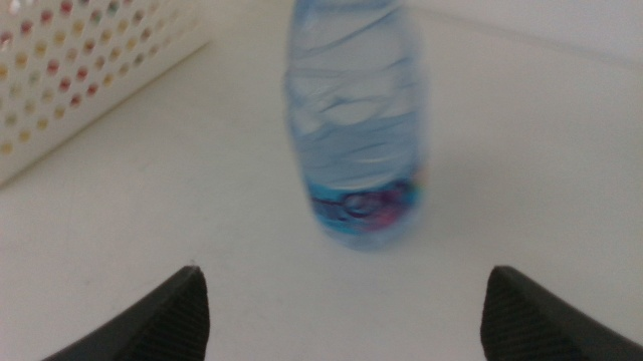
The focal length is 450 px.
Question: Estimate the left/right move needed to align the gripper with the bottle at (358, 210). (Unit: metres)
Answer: 0.01 to the right

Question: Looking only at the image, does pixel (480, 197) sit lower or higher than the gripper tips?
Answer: higher

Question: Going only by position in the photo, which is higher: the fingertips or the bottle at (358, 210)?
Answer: the bottle at (358, 210)

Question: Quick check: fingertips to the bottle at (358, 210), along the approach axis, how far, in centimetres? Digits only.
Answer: 9

